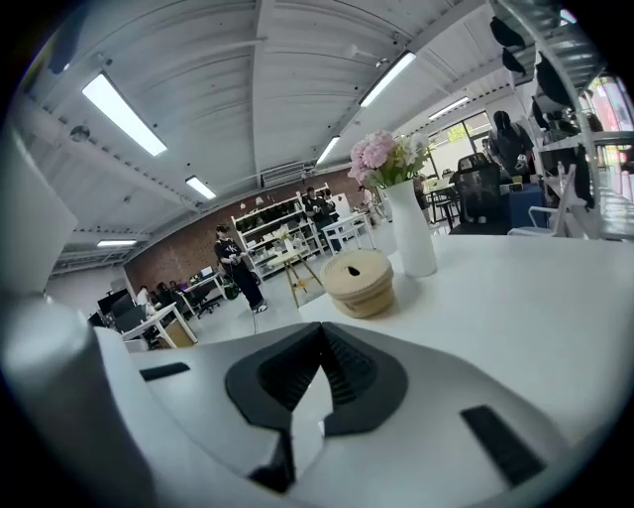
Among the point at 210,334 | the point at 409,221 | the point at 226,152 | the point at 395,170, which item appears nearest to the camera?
the point at 395,170

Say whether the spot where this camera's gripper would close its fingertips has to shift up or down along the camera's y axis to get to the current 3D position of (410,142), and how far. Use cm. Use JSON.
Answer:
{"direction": "up", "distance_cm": 25.3}

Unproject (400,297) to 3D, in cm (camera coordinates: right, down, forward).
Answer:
(17.8, 10.7, 30.5)

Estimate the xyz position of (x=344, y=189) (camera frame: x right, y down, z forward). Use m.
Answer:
(0.794, -2.114, 4.974)

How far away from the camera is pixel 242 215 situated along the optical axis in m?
4.247

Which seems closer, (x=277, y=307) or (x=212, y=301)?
(x=277, y=307)

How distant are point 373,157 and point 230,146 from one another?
10.216ft

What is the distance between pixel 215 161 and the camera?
91.13 inches

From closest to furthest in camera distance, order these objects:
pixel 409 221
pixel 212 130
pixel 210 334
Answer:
pixel 409 221 → pixel 212 130 → pixel 210 334

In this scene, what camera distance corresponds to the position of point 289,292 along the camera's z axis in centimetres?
260.3

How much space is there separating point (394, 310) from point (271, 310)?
2260 mm

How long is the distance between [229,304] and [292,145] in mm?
4117

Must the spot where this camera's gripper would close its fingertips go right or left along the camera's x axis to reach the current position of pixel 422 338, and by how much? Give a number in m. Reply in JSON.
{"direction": "right", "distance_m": 0.166}

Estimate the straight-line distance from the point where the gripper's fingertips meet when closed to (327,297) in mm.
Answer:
347

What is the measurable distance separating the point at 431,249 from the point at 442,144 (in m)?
5.442

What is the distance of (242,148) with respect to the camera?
7.838 feet

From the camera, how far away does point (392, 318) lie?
257 mm

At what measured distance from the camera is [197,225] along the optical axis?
381.6 centimetres

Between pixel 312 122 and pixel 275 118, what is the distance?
2.739 ft

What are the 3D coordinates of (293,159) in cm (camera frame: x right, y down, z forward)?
(-78.3, -253.7, 378.9)

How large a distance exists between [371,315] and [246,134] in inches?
122.45

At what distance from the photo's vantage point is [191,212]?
143.41 inches

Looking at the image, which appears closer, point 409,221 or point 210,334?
point 409,221

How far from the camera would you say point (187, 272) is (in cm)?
372.9

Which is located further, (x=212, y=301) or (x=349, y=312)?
(x=212, y=301)

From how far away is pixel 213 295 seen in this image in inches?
150.30

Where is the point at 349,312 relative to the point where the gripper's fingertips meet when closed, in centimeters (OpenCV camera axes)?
(6.7, 8.2, 19.8)
